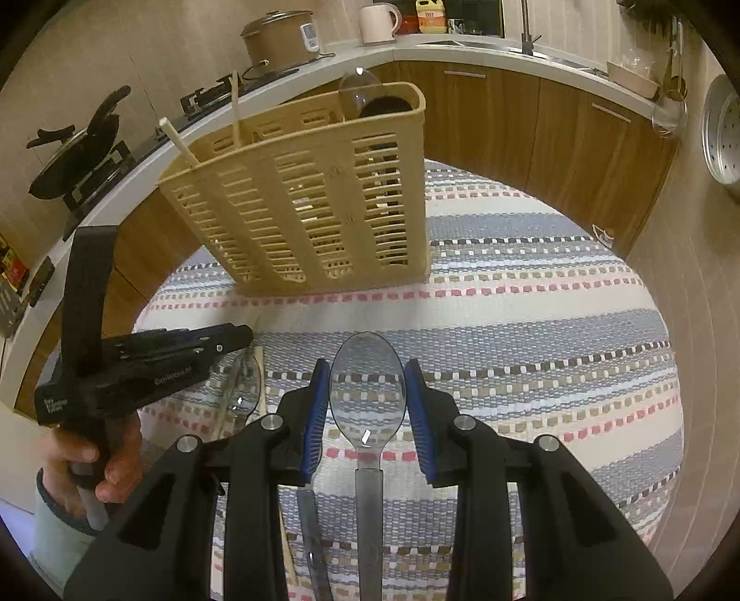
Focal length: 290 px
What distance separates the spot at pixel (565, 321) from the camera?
approximately 20.4 cm
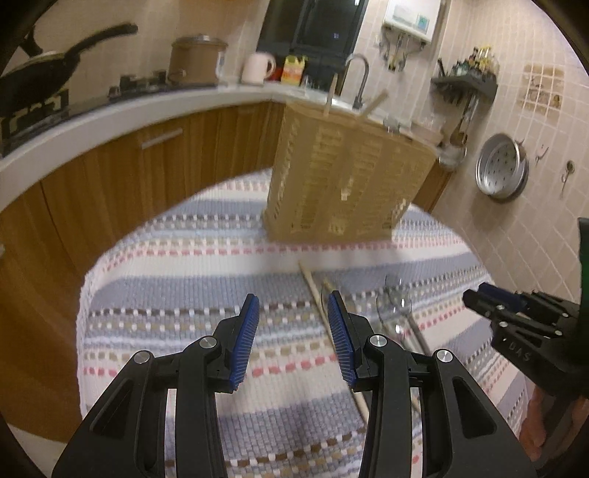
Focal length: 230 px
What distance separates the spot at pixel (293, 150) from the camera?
approximately 18.6 cm
